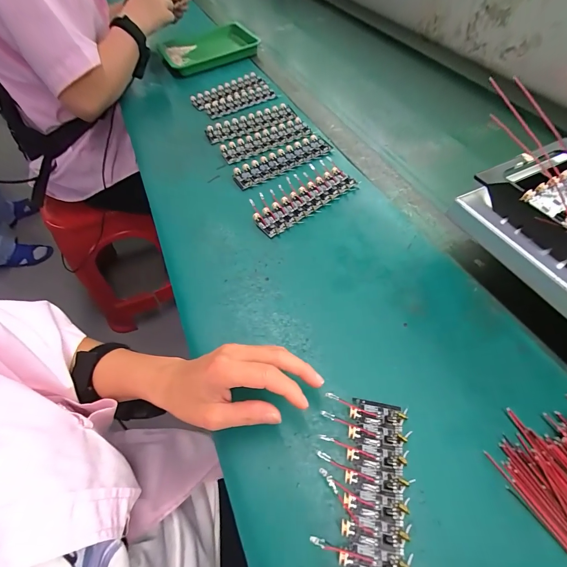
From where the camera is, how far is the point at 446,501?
0.227 meters

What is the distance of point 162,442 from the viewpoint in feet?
1.293

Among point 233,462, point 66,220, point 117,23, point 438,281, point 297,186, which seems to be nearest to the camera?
point 233,462

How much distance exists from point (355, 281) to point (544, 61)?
0.645m

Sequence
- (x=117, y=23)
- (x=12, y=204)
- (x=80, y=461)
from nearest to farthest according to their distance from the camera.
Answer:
(x=80, y=461), (x=117, y=23), (x=12, y=204)

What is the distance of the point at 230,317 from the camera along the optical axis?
333mm

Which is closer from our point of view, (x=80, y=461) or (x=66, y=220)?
(x=80, y=461)

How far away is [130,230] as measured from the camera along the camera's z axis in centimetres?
86.6

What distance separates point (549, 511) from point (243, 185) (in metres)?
0.463

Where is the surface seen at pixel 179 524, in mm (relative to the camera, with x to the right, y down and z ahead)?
(-107, 248, 313)

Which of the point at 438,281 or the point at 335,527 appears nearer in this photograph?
the point at 335,527

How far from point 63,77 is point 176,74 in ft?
0.794

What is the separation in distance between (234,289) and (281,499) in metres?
0.205

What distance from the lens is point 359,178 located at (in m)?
0.440

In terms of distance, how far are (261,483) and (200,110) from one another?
629mm

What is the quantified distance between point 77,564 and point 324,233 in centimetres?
35.2

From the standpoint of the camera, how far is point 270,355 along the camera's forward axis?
0.770ft

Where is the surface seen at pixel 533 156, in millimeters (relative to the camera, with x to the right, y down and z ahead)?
(261, -133, 317)

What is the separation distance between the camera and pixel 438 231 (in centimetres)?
38.4

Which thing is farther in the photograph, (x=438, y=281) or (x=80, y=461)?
(x=438, y=281)

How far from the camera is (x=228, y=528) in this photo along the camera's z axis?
0.384 meters

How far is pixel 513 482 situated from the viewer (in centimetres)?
22.7

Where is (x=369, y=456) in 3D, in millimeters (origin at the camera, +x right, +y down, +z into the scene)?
(68, 137, 241)
